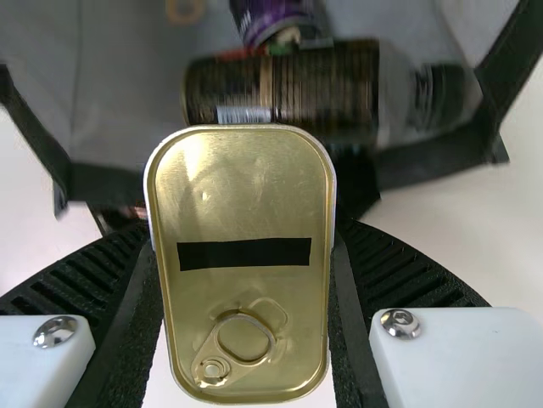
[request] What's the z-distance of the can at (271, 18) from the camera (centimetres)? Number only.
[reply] 21.0
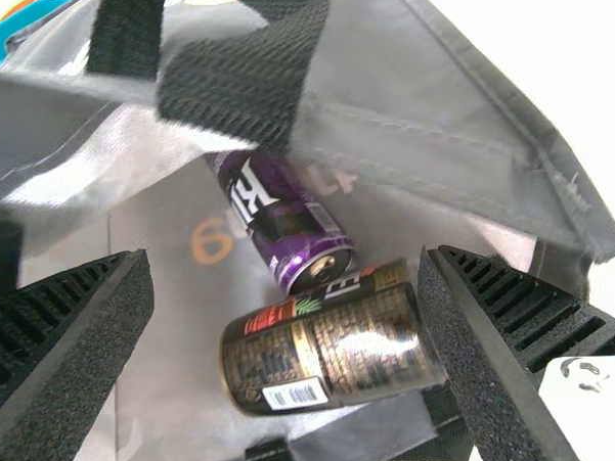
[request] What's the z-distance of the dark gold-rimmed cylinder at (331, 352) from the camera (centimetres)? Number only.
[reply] 19.5
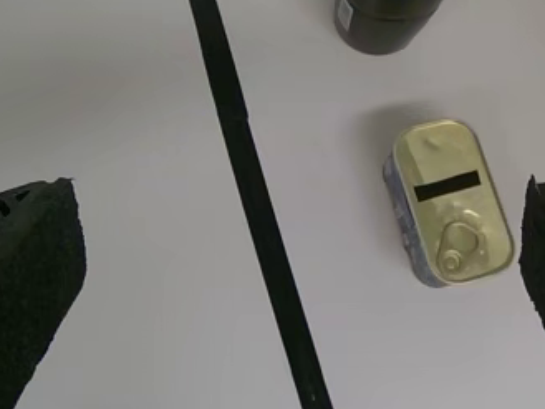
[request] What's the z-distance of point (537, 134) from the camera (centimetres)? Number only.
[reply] 45.0
